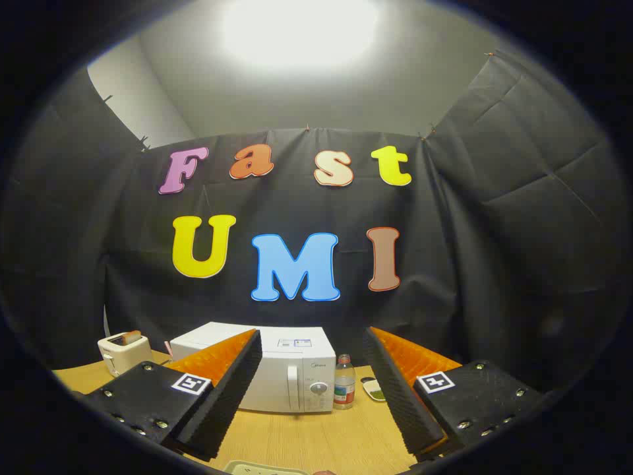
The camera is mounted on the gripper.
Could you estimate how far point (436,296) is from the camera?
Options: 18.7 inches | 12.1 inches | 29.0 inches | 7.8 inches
29.0 inches
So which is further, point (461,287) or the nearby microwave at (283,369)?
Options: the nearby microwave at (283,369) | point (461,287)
point (461,287)
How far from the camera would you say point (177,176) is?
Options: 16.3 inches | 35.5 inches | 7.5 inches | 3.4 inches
35.5 inches
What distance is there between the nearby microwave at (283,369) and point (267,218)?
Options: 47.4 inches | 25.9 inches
25.9 inches
